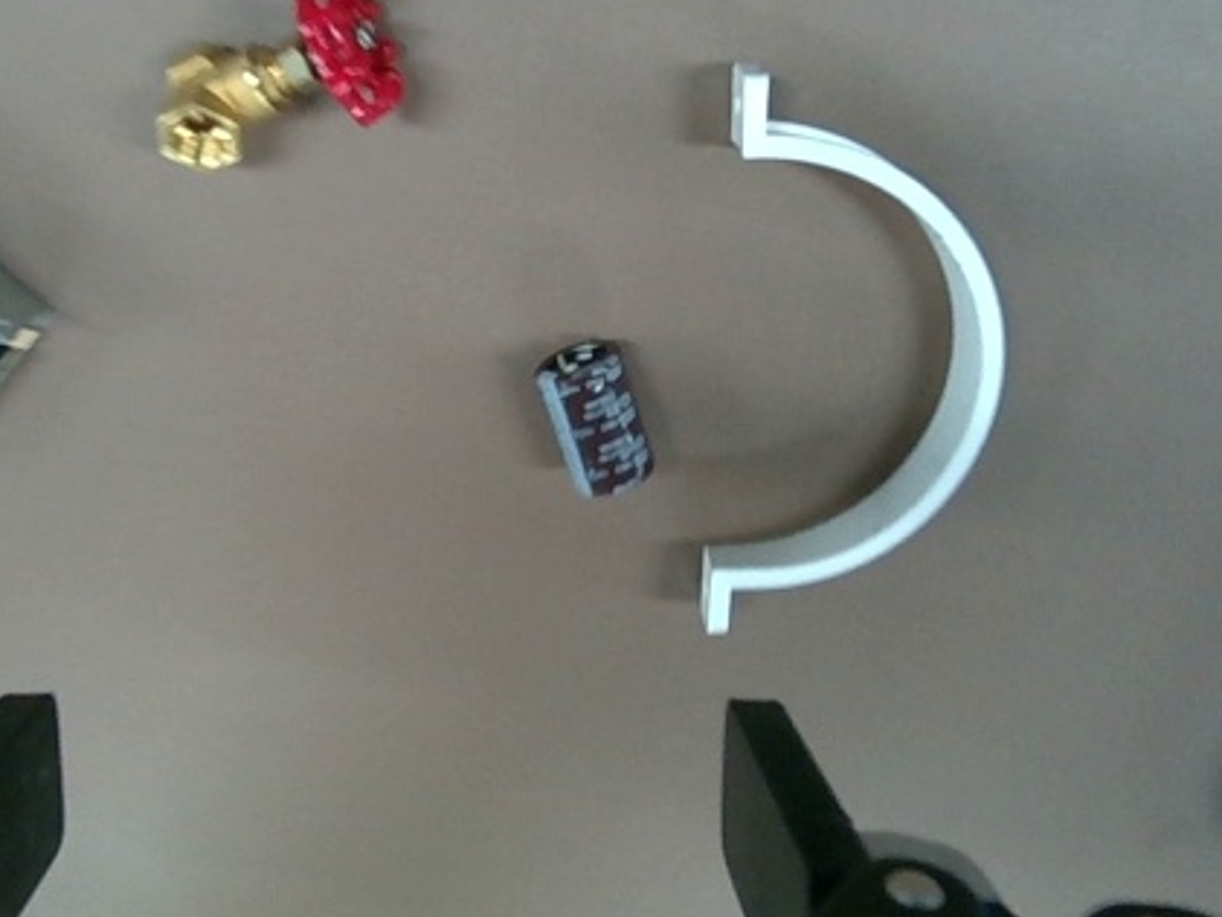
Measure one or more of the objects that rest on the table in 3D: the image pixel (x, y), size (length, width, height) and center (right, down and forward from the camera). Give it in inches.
black cylindrical capacitor: [590, 401], [1.9, 1.1, 1.1], [-0.2, -0.7, 15.6] in
white curved handle: [959, 428], [7.6, 3.7, 1.0], [3.2, -1.4, 15.5] in

